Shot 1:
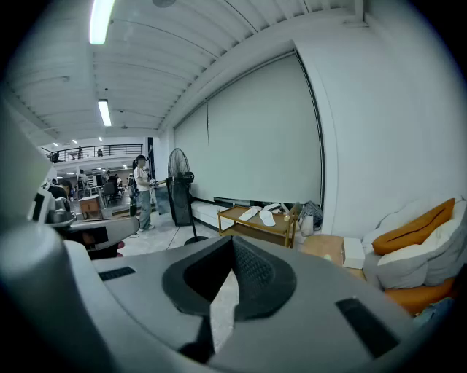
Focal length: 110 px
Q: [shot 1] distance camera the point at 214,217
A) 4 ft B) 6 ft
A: B
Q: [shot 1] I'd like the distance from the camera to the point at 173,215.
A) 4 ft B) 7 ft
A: B
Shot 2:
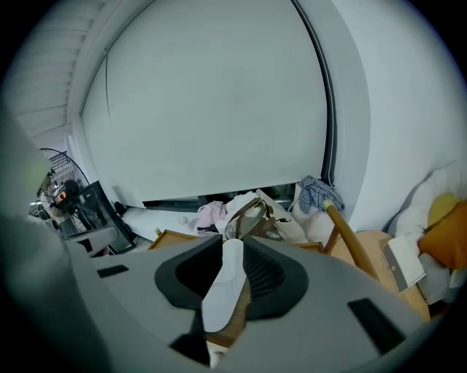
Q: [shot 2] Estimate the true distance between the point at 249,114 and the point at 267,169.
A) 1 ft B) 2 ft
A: A
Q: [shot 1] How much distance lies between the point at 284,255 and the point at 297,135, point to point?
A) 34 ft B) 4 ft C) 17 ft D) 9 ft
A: B
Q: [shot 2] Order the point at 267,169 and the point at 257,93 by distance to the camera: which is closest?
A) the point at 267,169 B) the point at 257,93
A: B
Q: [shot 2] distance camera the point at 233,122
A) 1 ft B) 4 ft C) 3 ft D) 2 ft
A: D
